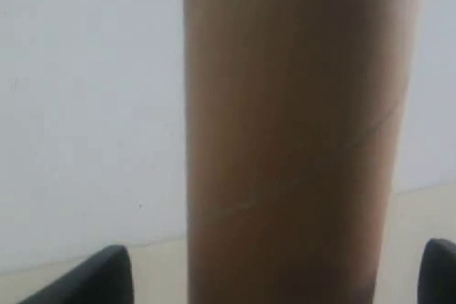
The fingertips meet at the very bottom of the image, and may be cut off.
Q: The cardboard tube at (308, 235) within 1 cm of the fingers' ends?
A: nope
